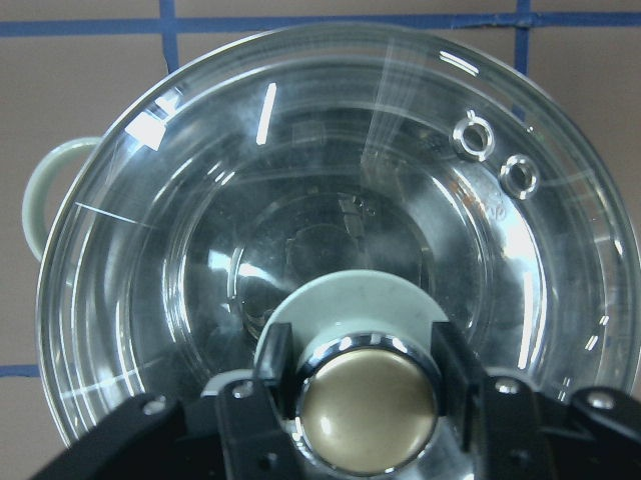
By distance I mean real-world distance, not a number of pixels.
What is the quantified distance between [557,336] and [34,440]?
369 mm

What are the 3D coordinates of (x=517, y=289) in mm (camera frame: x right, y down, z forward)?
(82, 22, 203)

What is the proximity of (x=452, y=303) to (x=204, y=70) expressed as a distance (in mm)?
145

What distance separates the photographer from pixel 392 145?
198 millimetres

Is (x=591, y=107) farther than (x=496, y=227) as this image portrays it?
Yes

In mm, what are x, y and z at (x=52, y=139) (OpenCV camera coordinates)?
(-189, -68, 320)

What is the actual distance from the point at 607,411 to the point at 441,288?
11.6cm

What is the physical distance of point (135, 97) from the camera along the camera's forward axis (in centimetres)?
31.8

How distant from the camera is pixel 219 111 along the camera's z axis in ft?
0.617

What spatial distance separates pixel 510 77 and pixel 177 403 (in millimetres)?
161

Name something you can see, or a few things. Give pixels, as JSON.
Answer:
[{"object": "clear glass lid", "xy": [201, 180]}]

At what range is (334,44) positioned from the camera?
7.19 inches

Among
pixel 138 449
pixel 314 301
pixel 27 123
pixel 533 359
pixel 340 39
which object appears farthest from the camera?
pixel 27 123

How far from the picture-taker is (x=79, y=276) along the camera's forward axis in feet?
0.601

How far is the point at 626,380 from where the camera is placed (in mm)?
187

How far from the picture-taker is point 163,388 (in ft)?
0.667

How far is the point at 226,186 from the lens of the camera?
202 millimetres

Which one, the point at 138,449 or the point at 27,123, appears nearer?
the point at 138,449
